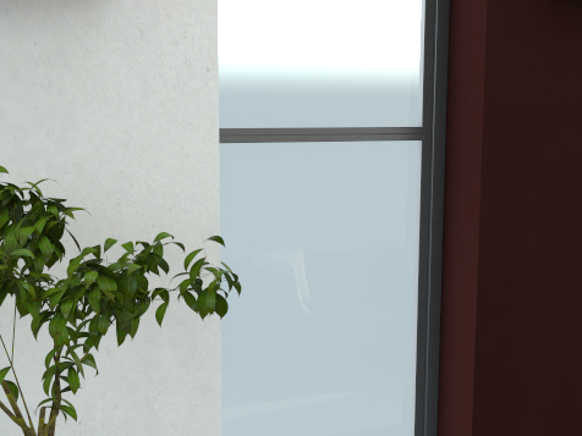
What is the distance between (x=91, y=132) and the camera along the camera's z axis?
2.88 meters

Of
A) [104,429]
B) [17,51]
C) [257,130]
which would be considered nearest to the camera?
[17,51]

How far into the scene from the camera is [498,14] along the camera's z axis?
343 cm

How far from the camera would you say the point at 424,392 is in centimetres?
371

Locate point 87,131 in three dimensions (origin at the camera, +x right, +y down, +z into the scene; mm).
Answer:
(-534, -226, 2880)

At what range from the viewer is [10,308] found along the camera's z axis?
283 cm

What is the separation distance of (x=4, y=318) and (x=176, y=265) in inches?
19.3

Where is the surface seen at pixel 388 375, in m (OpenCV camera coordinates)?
(0.33, 0.53, 3.64)

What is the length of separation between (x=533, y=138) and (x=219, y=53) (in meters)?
1.06

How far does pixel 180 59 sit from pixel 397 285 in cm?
113

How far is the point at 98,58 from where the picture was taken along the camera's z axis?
2.87m

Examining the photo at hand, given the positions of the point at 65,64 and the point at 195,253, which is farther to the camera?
the point at 65,64

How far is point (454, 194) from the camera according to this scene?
3.60 meters

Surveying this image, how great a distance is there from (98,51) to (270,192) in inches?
29.7

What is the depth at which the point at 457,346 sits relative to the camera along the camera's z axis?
361cm

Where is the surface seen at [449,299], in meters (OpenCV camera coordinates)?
(0.53, 0.28, 3.64)

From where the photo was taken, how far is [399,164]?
3576 mm

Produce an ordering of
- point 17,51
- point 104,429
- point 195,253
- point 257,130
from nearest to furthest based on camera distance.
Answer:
point 195,253
point 17,51
point 104,429
point 257,130

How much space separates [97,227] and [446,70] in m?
1.34

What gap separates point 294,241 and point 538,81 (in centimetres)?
94

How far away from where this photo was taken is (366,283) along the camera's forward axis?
140 inches

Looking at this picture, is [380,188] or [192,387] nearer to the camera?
[192,387]
